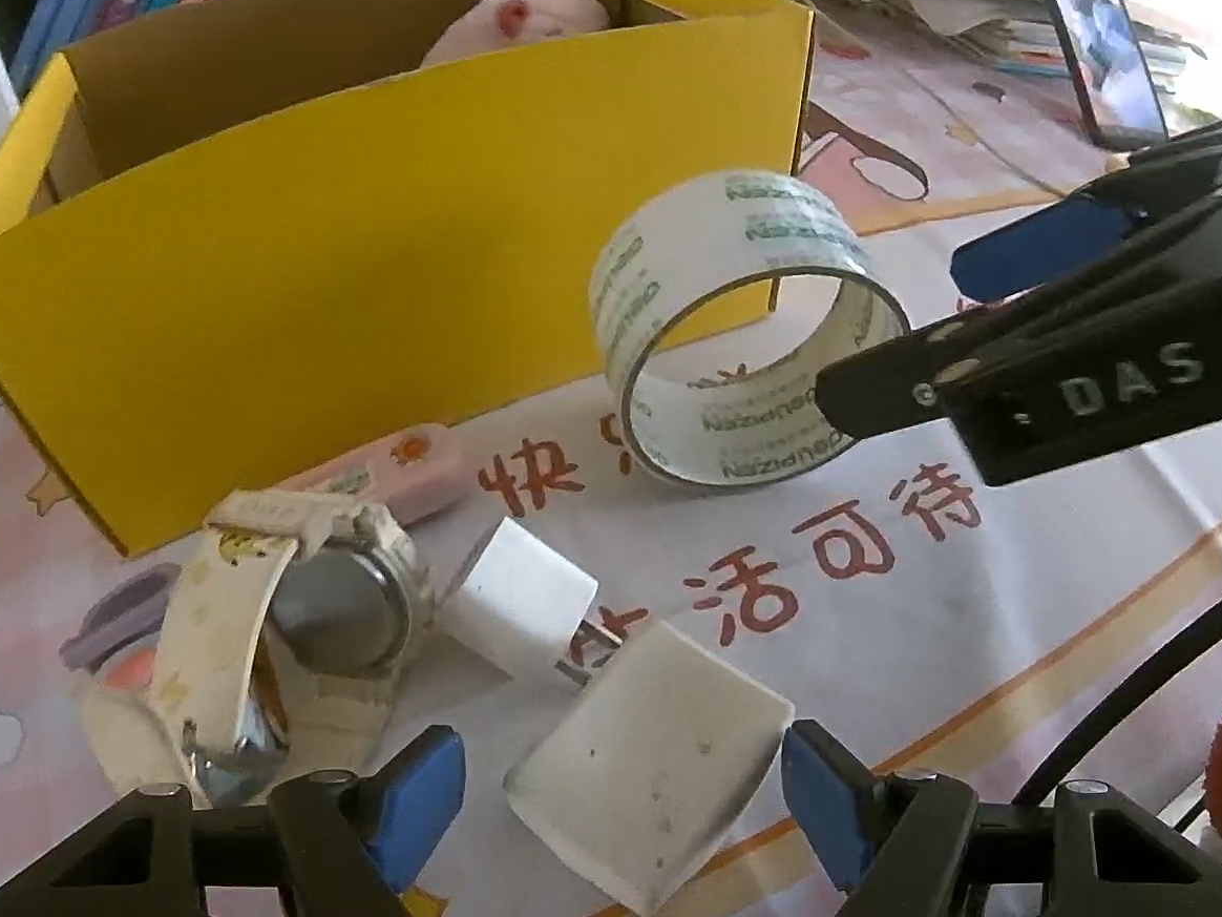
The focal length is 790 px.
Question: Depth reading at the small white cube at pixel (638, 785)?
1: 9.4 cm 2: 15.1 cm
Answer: 2: 15.1 cm

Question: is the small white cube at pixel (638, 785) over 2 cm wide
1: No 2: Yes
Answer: 2: Yes

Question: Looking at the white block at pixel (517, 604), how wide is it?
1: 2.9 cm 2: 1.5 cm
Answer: 1: 2.9 cm

